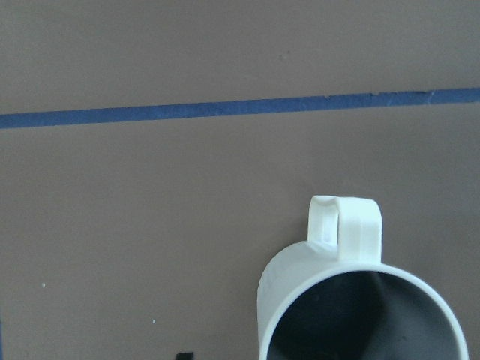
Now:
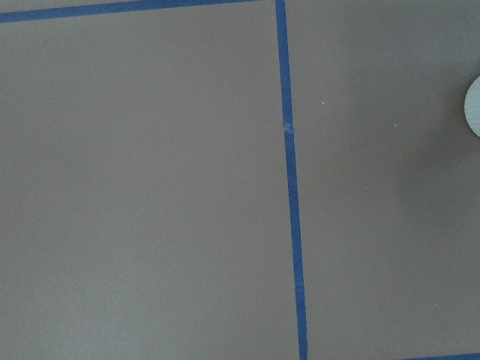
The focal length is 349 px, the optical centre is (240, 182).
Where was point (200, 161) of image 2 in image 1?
out of view
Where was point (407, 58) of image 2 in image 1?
[174, 221]
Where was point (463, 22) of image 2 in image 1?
[259, 167]
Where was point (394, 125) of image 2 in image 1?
[154, 322]
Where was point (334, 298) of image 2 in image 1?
out of view
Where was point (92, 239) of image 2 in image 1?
out of view
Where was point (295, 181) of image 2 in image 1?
out of view
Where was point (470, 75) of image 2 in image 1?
[271, 247]
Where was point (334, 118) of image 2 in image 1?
[61, 308]
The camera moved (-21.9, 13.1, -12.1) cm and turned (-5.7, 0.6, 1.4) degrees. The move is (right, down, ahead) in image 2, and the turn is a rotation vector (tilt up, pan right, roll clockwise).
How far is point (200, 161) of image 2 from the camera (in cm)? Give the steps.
In image 1: out of view, so can't triangulate
Depth by eye ≈ 36.6 cm
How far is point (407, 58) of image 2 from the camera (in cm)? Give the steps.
In image 1: (174, 221)
Lens distortion: small
Without the rotation = (174, 221) rotated by (5.7, -0.6, -1.4) degrees = (171, 188)
Disparity in x = 171 − 407 = -236 px
Pixels from centre = 171 − 240 = -69 px
Depth = (focal length × move right − pixels from centre × move ahead) ÷ disparity = (349 × (-21.9) − (-69) × (-12.1)) ÷ (-236) = (-7643.1 − 834.9) ÷ (-236) = -8478 ÷ (-236) = 35.9 cm
